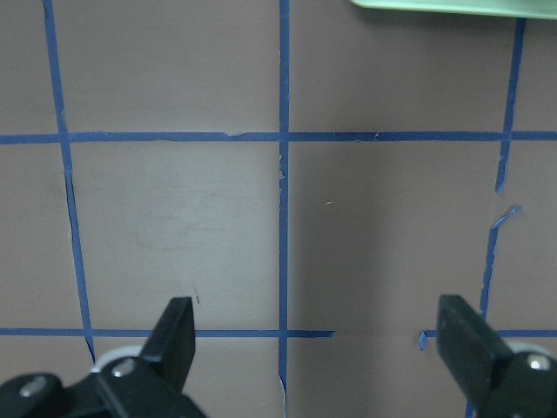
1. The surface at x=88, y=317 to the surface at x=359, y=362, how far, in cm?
33.7 cm or so.
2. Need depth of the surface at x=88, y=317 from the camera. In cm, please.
It's 49.3 cm away.
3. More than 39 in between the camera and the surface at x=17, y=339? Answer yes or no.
No.
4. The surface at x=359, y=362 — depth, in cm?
Maybe 50.6 cm.
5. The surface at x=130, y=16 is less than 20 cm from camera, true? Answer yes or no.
No.
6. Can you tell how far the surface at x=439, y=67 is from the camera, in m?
That's 0.422 m.
